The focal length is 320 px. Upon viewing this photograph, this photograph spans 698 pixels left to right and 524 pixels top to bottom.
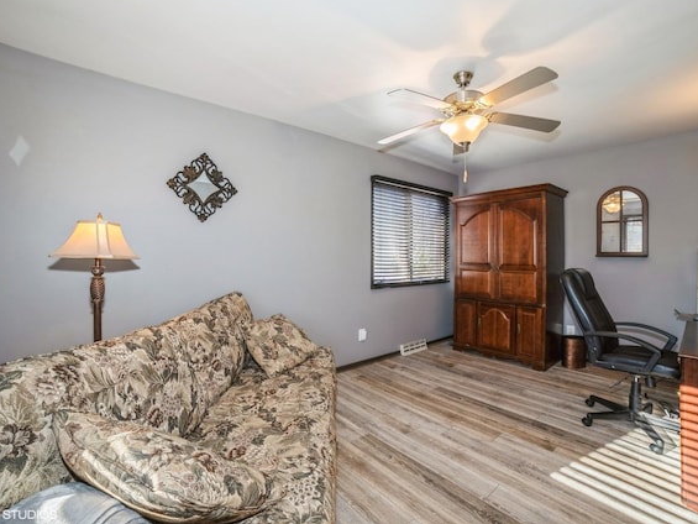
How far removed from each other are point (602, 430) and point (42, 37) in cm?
437

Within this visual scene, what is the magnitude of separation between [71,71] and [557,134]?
4073mm

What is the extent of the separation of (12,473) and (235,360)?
1.27m

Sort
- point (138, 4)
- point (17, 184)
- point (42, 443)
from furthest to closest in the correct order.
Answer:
point (17, 184) → point (138, 4) → point (42, 443)

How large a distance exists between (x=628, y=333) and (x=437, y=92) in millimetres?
3328

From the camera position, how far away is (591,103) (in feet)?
8.45

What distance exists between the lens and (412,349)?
419cm

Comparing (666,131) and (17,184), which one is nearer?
(17,184)

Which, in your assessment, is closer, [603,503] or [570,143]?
[603,503]

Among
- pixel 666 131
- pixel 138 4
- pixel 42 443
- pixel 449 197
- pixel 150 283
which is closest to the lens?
pixel 42 443

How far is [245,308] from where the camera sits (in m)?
2.53

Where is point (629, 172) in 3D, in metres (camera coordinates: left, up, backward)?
(-3.09, 0.99, -3.54)

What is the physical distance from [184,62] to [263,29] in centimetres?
68

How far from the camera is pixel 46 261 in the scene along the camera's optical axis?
2.03 m

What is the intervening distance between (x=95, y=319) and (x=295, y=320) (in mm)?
1638

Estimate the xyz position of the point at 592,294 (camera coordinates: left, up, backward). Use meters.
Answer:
(-2.18, -0.29, -2.88)

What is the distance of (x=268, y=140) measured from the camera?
116 inches

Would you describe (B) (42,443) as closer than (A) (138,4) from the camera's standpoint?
Yes

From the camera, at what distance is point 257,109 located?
2.76m

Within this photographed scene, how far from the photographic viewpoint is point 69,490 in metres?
0.80

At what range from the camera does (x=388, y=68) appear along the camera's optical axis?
83.3 inches

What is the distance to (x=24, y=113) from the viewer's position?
6.38 feet

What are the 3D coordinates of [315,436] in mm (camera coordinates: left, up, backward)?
(154, -810, -1494)
